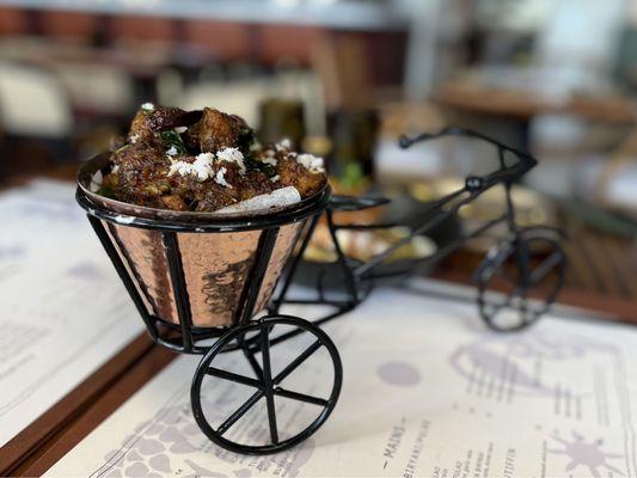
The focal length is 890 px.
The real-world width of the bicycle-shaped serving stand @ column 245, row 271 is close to 4.6 in.
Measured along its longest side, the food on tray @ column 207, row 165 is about 4.2 in.
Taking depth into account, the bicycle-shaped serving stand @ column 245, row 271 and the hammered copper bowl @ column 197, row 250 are 1.2 in apart.
